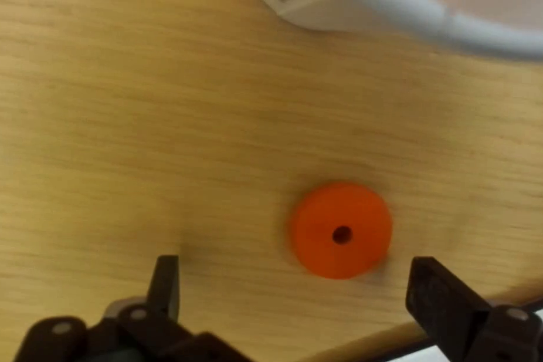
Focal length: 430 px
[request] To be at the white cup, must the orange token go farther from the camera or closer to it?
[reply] closer
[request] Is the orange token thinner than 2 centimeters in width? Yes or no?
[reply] No.
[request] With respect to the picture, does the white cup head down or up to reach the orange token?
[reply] down
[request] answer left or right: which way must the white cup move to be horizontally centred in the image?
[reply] left
